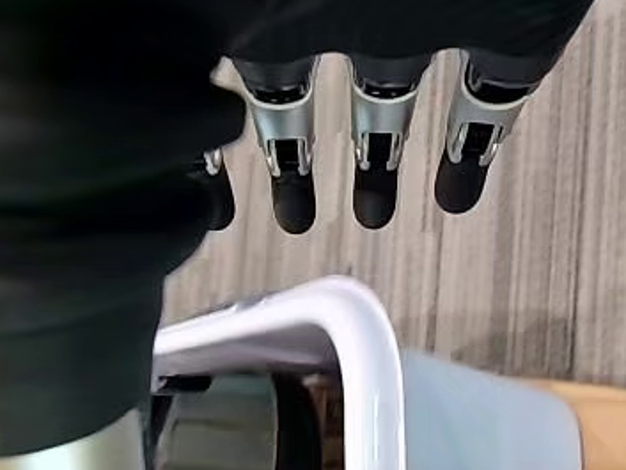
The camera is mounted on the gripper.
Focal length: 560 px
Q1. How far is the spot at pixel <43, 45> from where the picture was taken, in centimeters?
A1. Maybe 5.2 centimeters.

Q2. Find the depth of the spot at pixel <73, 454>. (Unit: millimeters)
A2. Close to 70 millimeters.

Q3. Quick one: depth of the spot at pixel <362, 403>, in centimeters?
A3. 16.9 centimeters or so.

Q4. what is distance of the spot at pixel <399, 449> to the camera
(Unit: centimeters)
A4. I'd say 16.8 centimeters.

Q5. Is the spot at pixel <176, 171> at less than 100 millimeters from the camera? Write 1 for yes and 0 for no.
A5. 1

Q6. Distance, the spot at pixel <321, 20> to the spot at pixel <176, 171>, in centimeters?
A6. Close to 3.0 centimeters.

